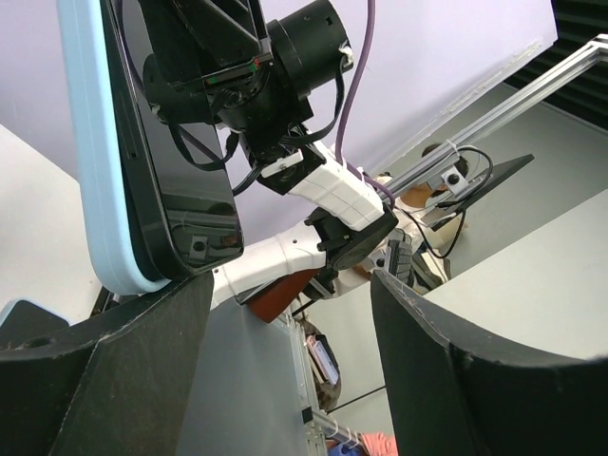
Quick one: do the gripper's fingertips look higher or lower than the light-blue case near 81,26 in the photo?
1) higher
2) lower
2) lower
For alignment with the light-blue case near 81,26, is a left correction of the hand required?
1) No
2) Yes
2) Yes
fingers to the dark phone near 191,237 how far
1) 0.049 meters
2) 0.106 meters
1) 0.049 meters
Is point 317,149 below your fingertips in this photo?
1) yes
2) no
2) no
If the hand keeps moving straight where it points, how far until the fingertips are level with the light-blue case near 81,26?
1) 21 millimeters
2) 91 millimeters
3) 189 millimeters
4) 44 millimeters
1) 21 millimeters
